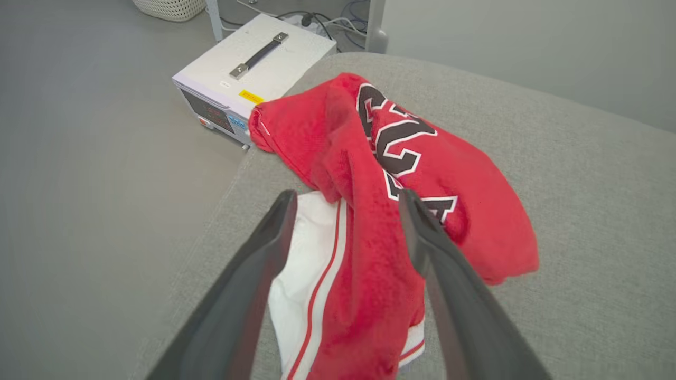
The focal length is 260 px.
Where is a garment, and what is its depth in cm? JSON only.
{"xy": [360, 148], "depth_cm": 16.1}
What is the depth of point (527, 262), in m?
0.17
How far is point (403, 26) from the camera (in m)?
0.56
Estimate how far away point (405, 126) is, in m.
0.20
